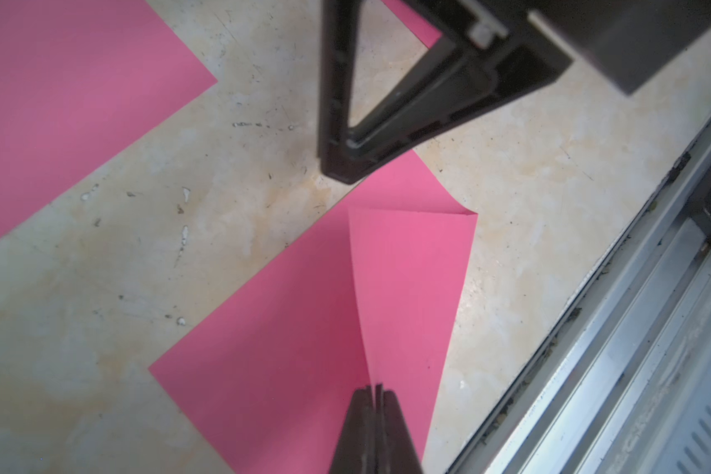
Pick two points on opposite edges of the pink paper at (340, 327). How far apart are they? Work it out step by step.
Physical size: about 12.5 cm
Opposite edges: (278, 255), (428, 428)
Size in the image = sqrt((428 - 278)^2 + (428 - 255)^2) = 229 px
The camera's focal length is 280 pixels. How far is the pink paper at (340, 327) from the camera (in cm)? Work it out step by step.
Distance from the camera = focal length * physical size / size in the image = 280 * 12.5 / 229 = 15.3 cm
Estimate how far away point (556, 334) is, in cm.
18.8
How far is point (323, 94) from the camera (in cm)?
7.9
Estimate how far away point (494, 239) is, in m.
0.185
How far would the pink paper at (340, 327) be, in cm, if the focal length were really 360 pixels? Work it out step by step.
Distance from the camera = focal length * physical size / size in the image = 360 * 12.5 / 229 = 19.7 cm
